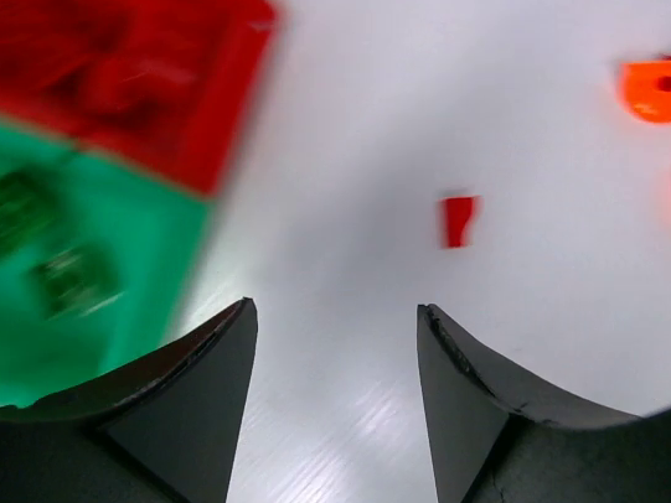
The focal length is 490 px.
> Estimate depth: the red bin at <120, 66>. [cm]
26.6 cm
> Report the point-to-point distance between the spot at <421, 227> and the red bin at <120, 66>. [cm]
19.8 cm
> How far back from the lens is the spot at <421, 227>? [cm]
31.5 cm
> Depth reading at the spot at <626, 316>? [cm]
32.6 cm
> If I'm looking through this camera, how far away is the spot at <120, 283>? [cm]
29.4 cm
